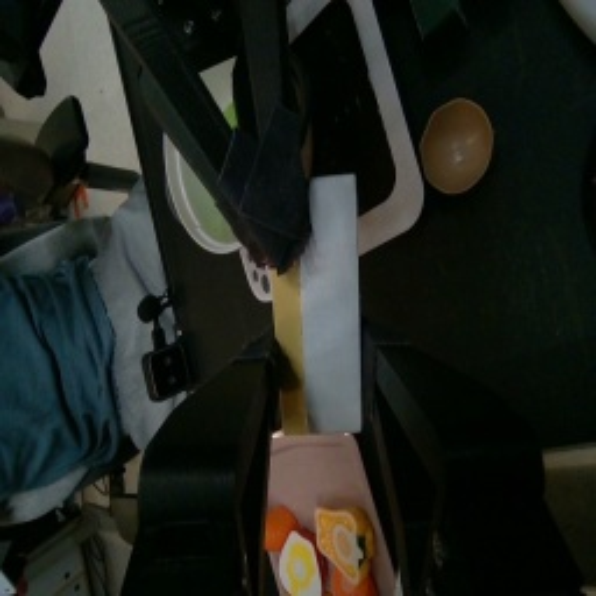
the spot at x=285, y=511 camera depth	39.8 cm
estimated depth of the spot at x=261, y=292	33.1 cm
distance to the spot at x=506, y=278 minus distance to the spot at x=220, y=420	15.9 cm
